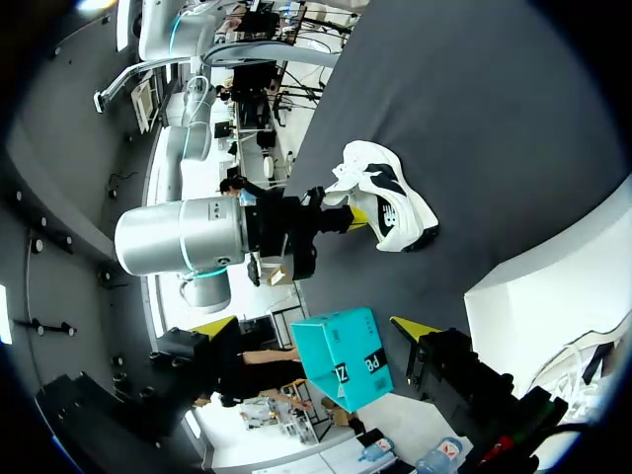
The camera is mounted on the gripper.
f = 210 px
1. At what distance from the camera does the white shoe @ [385, 197] appear, in meters?
0.340m.
2. How far are the white shoe @ [385, 197] and the teal box @ [346, 356] from each other, in meters?
0.408m.
3. whats closer to the camera the teal box @ [346, 356] or pixel [458, 197]
Pixel [458, 197].
4. How far off is pixel [460, 143] from whoever took this picture, in meters?
0.249m.
